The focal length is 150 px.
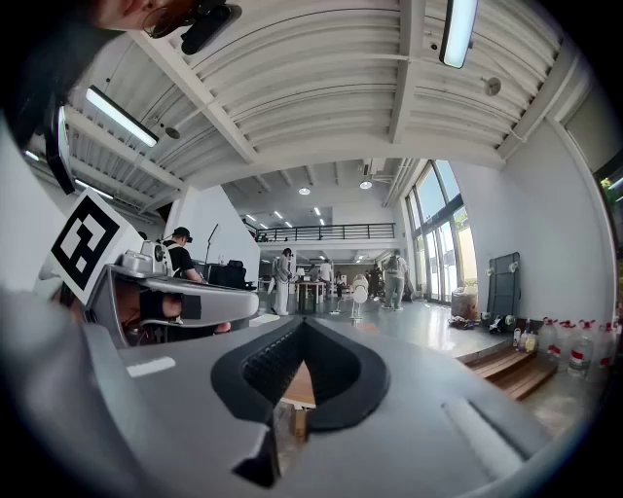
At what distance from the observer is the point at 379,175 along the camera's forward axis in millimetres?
5615

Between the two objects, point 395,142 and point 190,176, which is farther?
point 190,176

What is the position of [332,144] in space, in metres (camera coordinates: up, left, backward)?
(1.262, -0.299, -1.569)

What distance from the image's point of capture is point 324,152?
1599 mm

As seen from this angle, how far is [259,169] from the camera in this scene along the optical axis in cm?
192.9

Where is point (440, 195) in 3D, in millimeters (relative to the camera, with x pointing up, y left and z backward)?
(1502, -3857, -3290)

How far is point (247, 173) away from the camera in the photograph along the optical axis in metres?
2.004

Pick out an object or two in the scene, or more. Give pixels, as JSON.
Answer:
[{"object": "lamp", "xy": [357, 291]}]

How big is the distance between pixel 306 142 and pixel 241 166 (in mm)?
983

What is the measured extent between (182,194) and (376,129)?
3312 mm

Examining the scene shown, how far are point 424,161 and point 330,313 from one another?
17.716 ft

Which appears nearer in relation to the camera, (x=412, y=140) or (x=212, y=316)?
(x=212, y=316)

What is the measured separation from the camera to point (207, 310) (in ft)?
0.314

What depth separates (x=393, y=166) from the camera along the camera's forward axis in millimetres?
5038

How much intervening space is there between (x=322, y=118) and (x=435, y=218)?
14.348ft

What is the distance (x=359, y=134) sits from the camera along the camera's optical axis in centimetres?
149.1

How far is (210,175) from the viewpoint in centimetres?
204.4

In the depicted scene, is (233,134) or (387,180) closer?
(233,134)
